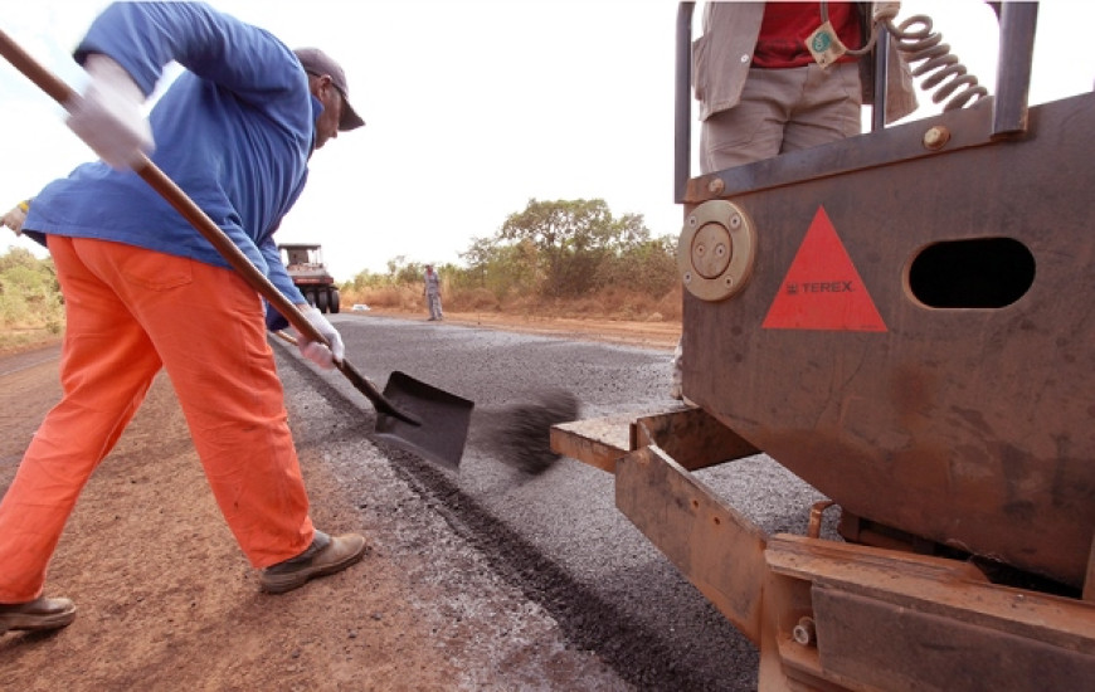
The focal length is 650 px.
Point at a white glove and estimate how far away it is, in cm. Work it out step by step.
Pixel: (111, 115)
Edge pixels: (92, 53), (127, 169)
Span in the image = sqrt((127 - 92)**2 + (169 - 53)**2) = 121 px
True span ~ 23.3 cm
Depth = focal length * true span / span in the image = 650 * 23.3 / 121 = 125.2 cm
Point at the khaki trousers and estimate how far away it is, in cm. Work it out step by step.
Pixel: (783, 115)
Edge pixels: (700, 147), (859, 84)
Span in the image = sqrt((859 - 700)**2 + (147 - 84)**2) = 171 px
True span ~ 45.5 cm
Depth = focal length * true span / span in the image = 650 * 45.5 / 171 = 173.0 cm
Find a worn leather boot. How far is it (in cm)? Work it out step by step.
Pixel: (314, 563)
Edge pixels: (261, 586), (364, 539)
Span in the image = sqrt((364 - 261)**2 + (586 - 539)**2) = 113 px
True span ~ 29.1 cm
Depth = focal length * true span / span in the image = 650 * 29.1 / 113 = 167.4 cm
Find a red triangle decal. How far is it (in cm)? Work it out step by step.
Pixel: (823, 287)
Edge pixels: (818, 208), (832, 330)
Span in the image = sqrt((832 - 818)**2 + (330 - 208)**2) = 123 px
True span ~ 18.6 cm
Depth = focal length * true span / span in the image = 650 * 18.6 / 123 = 98.3 cm
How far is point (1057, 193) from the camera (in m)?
0.795
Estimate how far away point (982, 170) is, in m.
0.840
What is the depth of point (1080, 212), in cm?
78.5
